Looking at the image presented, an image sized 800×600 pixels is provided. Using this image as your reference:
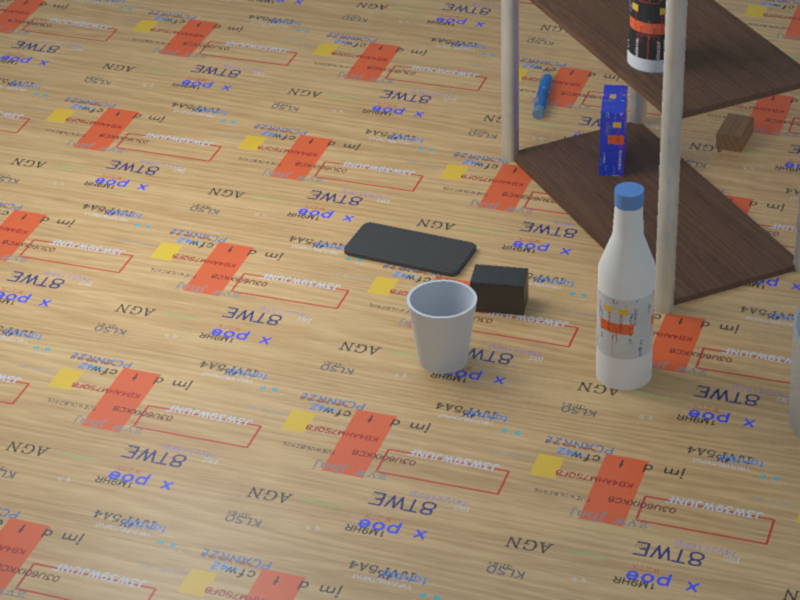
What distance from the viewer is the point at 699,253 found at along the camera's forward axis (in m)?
2.592

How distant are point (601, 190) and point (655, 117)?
0.212 meters

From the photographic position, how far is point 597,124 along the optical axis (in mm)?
2873

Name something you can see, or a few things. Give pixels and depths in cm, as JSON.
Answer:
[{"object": "cup", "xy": [442, 323], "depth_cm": 237.0}, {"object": "box", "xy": [613, 130], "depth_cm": 271.0}]

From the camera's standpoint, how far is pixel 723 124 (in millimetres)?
2815

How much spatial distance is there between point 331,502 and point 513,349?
12.82 inches

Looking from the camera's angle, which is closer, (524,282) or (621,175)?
(524,282)

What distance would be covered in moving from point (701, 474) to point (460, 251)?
483 mm

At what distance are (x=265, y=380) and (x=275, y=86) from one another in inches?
26.76

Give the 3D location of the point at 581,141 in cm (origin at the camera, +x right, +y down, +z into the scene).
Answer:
(22.9, -20.0, 282.1)

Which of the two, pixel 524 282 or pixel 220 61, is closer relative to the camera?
pixel 524 282

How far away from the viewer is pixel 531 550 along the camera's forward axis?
2166 mm

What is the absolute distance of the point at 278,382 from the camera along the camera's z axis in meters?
2.414

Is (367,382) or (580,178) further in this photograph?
(580,178)

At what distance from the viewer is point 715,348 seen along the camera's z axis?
2.444 metres

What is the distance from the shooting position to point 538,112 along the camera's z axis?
2.881 metres

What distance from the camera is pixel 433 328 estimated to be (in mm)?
2377

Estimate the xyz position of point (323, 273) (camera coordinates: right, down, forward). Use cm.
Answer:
(-8.9, -3.1, 259.4)
